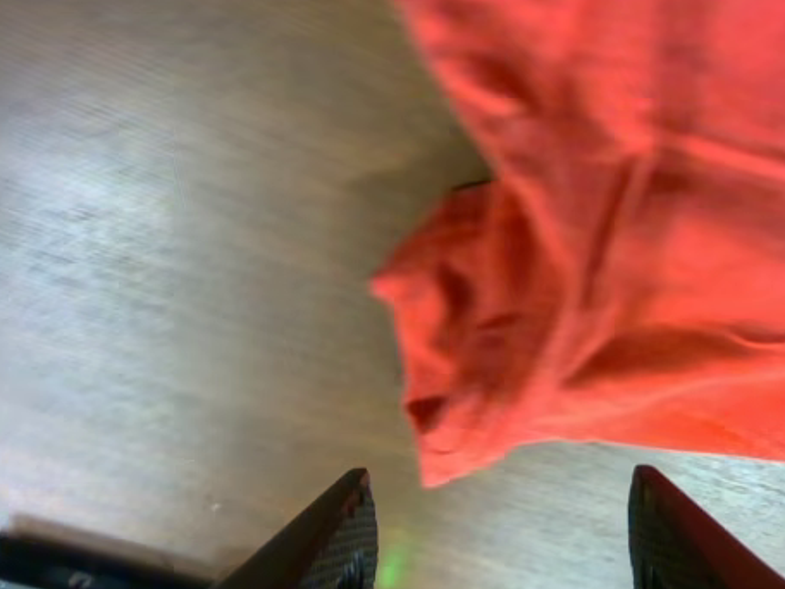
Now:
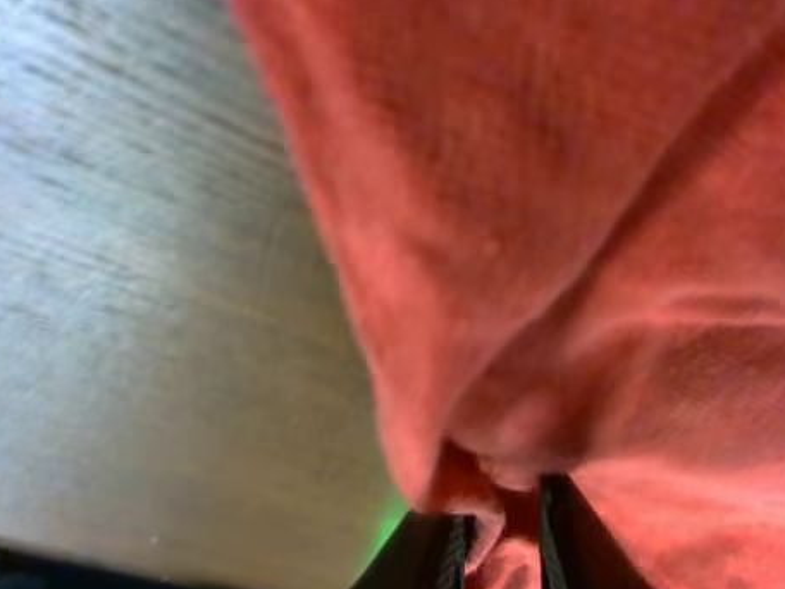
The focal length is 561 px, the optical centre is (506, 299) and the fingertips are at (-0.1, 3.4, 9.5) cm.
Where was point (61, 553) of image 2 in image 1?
[141, 554]
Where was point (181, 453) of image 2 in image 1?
[233, 389]
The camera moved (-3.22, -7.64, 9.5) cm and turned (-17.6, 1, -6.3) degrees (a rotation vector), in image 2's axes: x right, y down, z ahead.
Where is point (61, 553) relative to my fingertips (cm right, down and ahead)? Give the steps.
Match in image 1: (141, 554)
Lens distortion: small
Corrected for the turn = (141, 554) rotated by (17.6, -1, 6.3) degrees = (140, 330)
Disparity in y = 330 - 553 = -223 px
Pixels from centre = 330 - 299 = 31 px
Depth = (focal length · move down - pixels from centre · move ahead) / disparity = (561 · (-7.64) - 31 · 9.5) / (-223) = (-4286.04 - 294.5) / (-223) = -4580.54 / (-223) = 20.5 cm
Right of the camera ≈ -16.5 cm
Down from the camera ≈ 9.4 cm
From the fingertips = (right, down, depth) - fingertips = (-16.5, 9.4, 20.5) - (-0.1, 3.4, 9.5) = (-16.4, 6.0, 11.0) cm
Would closing now pinch that exact spot? no
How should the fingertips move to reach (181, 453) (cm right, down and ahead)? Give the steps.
Match in image 1: (233, 389)
Lens distortion: small
Corrected for the turn = (233, 389) rotated by (17.6, -1, 6.3) degrees = (220, 184)
Disparity in y = 184 - 453 = -269 px
Pixels from centre = 184 - 299 = -115 px
Depth = (focal length · move down - pixels from centre · move ahead) / disparity = (561 · (-7.64) - (-115) · 9.5) / (-269) = (-4286.04 - (-1092.5)) / (-269) = -3193.54 / (-269) = 11.9 cm
Right of the camera = (x - centre x) · depth / focal length = (181 - 506) · 11.9 / 561 = -6.9 cm
Down from the camera = (y - centre y) · depth / focal length = (453 - 299) · 11.9 / 561 = 3.3 cm
From the fingertips = (right, down, depth) - fingertips = (-6.9, 3.3, 11.9) - (-0.1, 3.4, 9.5) = (-6.8, -0.1, 2.4) cm
Would closing now pinch that exact spot? no
